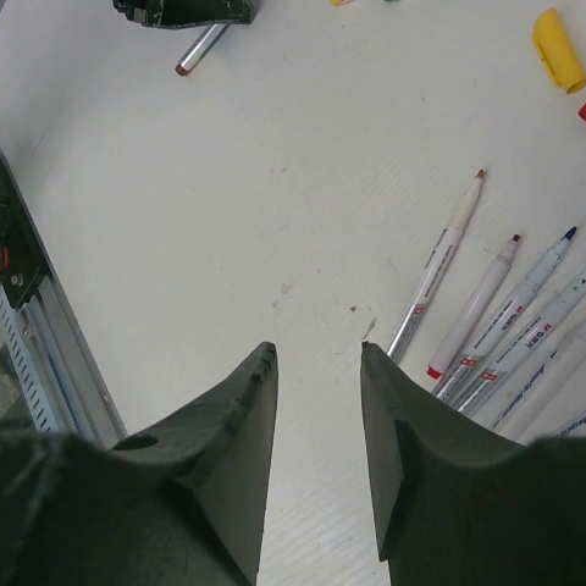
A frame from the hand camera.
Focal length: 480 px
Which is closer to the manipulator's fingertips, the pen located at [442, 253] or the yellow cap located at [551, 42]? That would be the pen.
